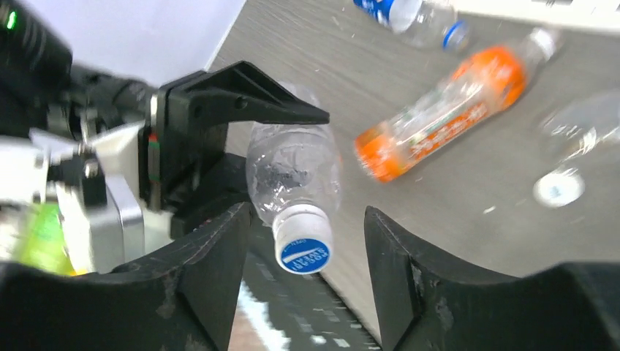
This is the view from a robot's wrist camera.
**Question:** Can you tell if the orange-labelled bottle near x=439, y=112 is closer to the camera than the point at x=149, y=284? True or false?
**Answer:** false

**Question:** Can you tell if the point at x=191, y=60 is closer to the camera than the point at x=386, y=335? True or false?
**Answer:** false

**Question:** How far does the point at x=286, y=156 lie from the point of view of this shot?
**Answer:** approximately 0.203 m

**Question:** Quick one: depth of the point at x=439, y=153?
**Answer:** approximately 0.363 m

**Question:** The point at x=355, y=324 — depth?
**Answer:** approximately 0.381 m

